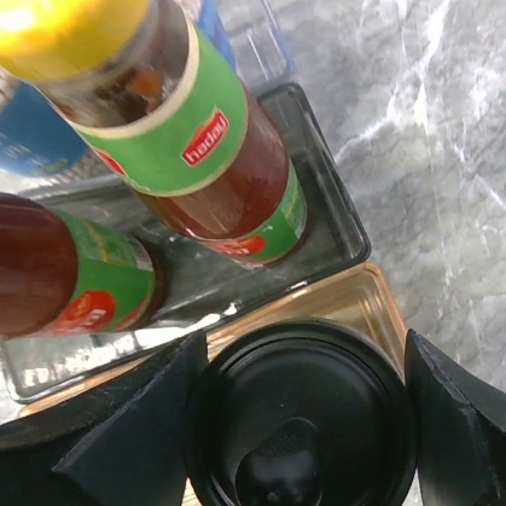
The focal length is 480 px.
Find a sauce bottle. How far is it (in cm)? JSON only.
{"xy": [15, 266], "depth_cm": 14.7}
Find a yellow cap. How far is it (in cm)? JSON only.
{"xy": [44, 41], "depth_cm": 6.9}
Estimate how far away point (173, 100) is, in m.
0.096
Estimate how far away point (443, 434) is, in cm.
9.9
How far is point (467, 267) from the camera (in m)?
0.248
